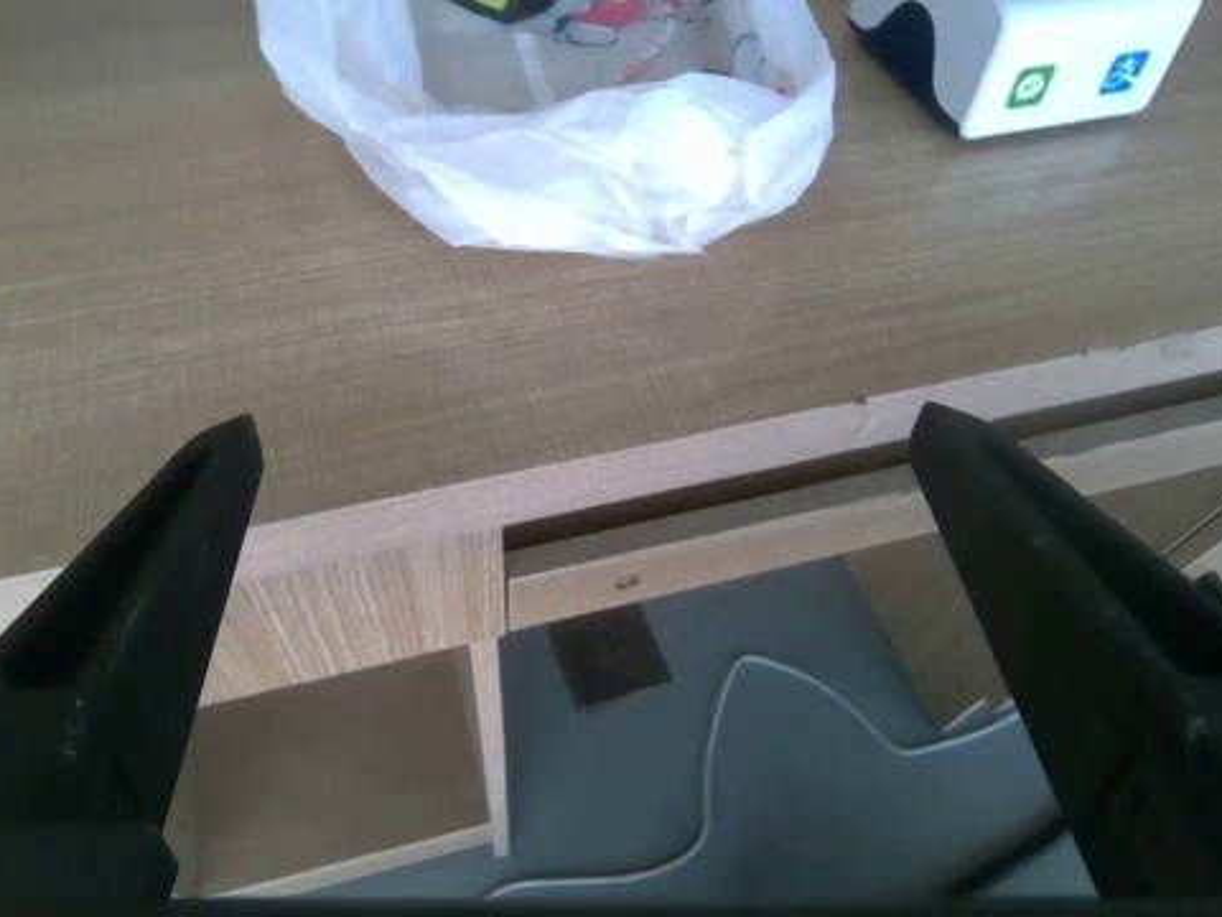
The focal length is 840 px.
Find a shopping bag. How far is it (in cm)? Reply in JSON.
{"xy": [566, 115], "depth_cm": 26.1}
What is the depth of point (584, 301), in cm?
30.7
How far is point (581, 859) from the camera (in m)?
0.861
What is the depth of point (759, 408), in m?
0.276
